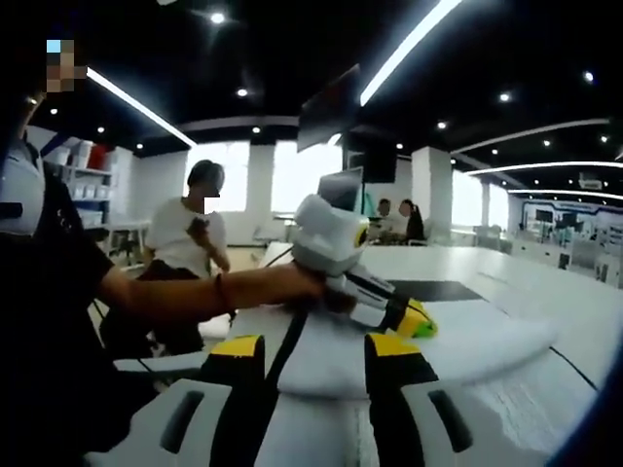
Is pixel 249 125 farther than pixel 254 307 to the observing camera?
Yes

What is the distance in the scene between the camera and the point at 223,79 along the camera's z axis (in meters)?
2.140

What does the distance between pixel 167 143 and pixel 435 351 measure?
5.873m

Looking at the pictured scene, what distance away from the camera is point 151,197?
398.8cm

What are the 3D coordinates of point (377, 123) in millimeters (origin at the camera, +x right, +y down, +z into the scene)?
(1234, -2332, 3460)

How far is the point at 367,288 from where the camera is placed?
0.221 m

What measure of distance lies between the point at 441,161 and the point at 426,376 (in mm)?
4955

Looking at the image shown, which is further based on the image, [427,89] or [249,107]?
[249,107]

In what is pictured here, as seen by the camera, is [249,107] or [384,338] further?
[249,107]

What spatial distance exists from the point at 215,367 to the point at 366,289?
18.3 cm

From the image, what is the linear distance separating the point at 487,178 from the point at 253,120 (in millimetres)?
6124

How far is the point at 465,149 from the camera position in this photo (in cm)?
339.1

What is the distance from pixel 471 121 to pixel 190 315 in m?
4.369

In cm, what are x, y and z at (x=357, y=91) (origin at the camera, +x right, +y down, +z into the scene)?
(20.3, -70.2, 77.0)

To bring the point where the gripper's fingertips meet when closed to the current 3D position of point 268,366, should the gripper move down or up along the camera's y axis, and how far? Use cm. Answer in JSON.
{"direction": "down", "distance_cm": 4.8}

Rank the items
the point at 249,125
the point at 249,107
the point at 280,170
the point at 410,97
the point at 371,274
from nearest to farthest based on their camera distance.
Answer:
the point at 371,274 < the point at 410,97 < the point at 249,107 < the point at 249,125 < the point at 280,170

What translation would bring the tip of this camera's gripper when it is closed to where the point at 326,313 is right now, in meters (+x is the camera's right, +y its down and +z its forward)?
(0.003, 0.030, 0.106)

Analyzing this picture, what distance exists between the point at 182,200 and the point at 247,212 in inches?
141.85

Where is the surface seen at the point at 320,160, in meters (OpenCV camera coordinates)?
(0.143, -1.873, 4.507)

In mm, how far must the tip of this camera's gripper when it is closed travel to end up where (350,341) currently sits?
70

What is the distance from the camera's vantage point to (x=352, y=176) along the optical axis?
94.4 centimetres

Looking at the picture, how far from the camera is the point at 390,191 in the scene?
4523 millimetres

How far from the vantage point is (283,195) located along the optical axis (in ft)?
14.961

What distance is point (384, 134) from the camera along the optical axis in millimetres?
3861

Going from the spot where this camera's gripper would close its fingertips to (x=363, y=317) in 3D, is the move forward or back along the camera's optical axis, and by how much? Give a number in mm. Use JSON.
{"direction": "forward", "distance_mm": 56}

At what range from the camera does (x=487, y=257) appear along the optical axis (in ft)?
2.180

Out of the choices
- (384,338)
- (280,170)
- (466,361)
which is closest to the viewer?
(384,338)
